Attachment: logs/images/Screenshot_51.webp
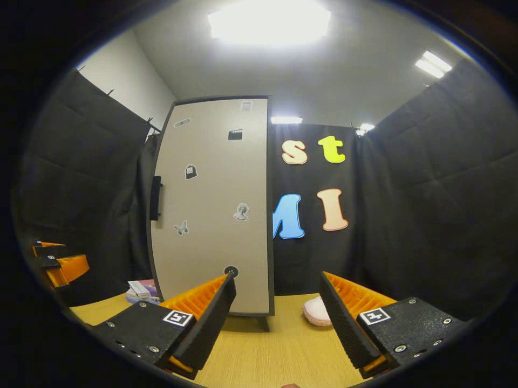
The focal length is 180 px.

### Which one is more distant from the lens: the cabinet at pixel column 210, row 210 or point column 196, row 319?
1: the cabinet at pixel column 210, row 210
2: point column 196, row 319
1

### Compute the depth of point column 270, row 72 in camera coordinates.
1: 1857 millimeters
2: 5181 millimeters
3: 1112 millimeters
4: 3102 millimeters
1

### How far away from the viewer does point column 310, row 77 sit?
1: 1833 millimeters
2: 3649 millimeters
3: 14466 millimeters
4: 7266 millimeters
1

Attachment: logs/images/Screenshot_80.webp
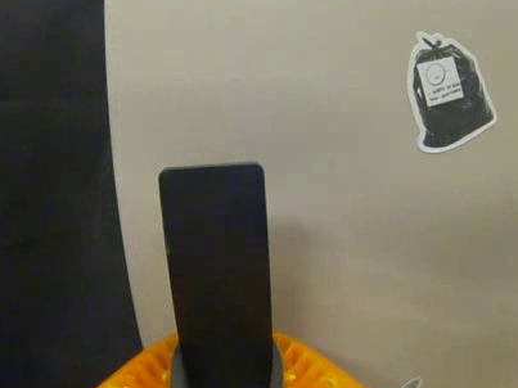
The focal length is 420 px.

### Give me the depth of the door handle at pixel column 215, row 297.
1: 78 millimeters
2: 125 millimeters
2

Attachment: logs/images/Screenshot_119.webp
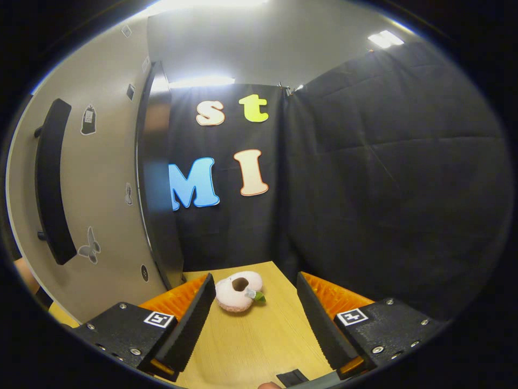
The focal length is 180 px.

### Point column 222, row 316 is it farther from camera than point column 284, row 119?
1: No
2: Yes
1

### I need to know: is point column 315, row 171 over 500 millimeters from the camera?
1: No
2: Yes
2

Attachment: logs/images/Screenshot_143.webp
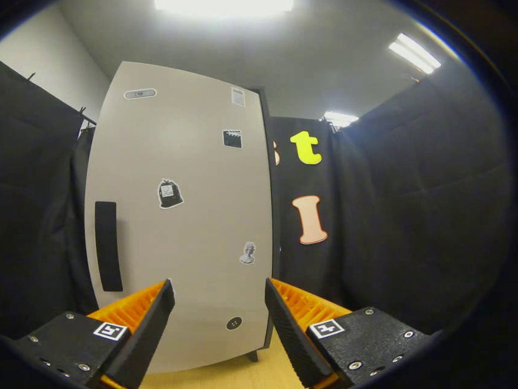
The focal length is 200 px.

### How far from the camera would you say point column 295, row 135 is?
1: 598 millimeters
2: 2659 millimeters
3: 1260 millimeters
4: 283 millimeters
3

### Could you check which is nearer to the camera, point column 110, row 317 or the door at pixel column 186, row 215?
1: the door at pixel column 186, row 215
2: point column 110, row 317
2

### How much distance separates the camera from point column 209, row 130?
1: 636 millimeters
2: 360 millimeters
2

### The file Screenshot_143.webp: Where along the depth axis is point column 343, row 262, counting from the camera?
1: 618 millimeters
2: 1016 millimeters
2

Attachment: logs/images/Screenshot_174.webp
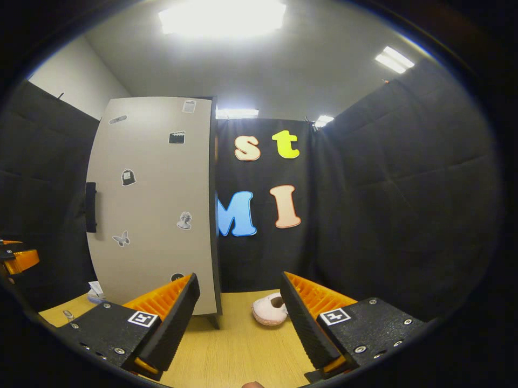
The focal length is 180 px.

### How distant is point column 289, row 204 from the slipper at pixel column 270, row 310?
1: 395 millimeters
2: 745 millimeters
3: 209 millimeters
2

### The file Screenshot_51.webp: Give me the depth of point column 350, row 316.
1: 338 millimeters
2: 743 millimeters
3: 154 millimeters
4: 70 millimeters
4

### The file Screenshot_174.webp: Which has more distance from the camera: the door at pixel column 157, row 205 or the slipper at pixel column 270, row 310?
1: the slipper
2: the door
1

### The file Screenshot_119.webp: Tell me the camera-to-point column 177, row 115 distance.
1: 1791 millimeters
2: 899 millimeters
2

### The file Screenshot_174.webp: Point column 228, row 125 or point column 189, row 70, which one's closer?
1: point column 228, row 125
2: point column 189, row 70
1

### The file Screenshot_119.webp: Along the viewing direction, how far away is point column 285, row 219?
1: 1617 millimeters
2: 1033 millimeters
2

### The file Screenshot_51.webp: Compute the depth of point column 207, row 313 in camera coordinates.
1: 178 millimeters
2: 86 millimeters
2

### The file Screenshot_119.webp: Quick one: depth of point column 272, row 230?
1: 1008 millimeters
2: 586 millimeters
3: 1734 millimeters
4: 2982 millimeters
1

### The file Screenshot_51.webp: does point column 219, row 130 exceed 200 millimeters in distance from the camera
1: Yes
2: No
1

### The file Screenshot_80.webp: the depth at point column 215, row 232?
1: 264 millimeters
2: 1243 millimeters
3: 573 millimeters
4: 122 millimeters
4

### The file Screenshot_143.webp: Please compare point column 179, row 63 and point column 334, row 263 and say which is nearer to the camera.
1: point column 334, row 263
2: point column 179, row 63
1

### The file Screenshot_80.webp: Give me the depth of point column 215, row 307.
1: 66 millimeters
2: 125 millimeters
2

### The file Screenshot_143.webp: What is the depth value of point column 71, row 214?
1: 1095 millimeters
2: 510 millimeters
2

